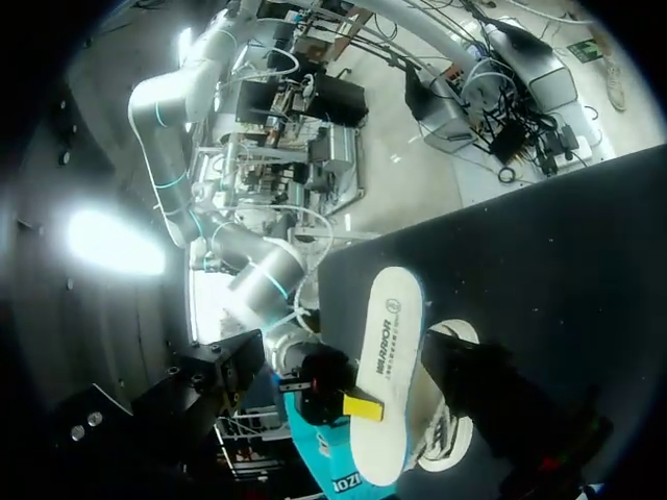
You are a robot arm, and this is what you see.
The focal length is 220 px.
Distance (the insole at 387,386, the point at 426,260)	24 centimeters
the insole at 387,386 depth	17 centimeters
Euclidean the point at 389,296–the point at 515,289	17 centimeters
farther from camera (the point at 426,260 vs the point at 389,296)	the point at 426,260
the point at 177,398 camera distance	4 centimeters
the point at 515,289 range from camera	20 centimeters
